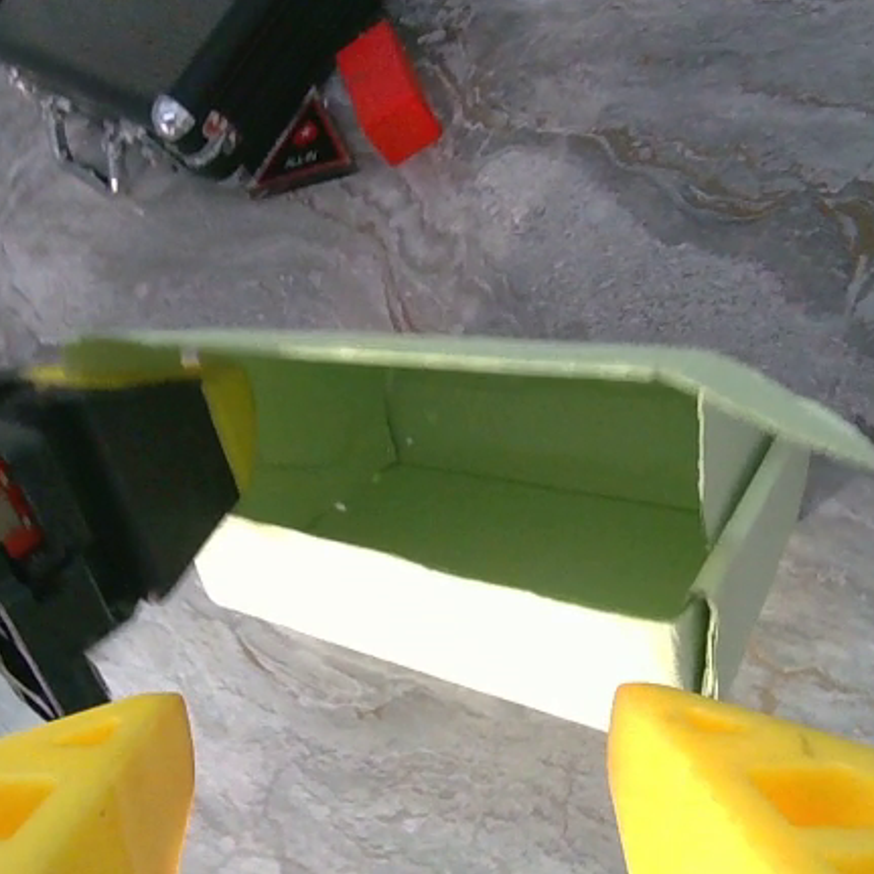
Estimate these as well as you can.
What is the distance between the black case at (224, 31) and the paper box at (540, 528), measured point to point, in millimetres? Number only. 293
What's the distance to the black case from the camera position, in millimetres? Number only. 386
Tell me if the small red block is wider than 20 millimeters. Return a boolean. True
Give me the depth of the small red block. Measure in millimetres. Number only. 360
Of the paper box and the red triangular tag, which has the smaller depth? paper box
